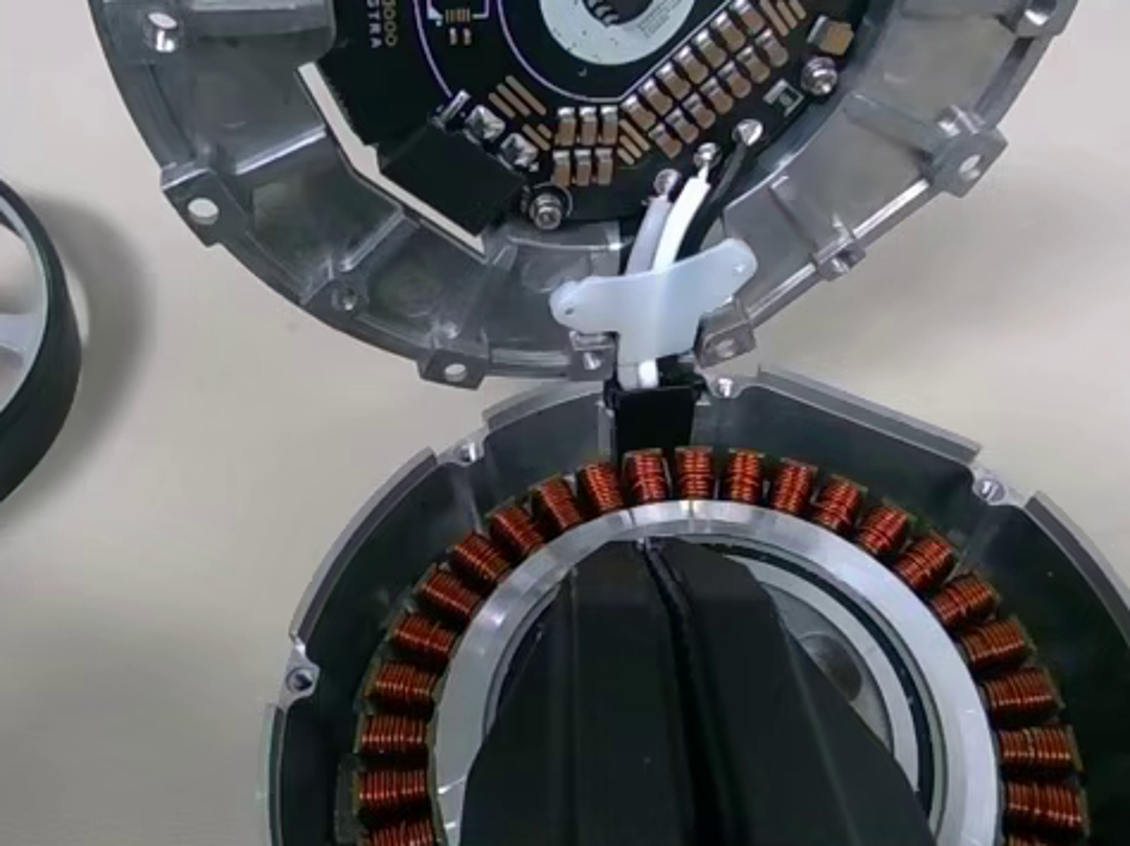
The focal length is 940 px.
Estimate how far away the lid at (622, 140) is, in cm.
9.8
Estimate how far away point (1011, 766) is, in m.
0.098
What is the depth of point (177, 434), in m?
0.155
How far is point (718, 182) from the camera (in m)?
0.105
